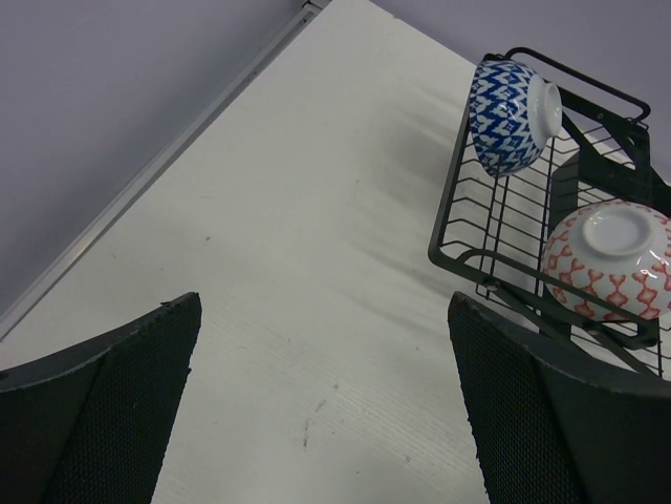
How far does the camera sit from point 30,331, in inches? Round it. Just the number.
14

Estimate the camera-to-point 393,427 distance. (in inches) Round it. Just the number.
15

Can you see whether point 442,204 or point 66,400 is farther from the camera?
point 442,204

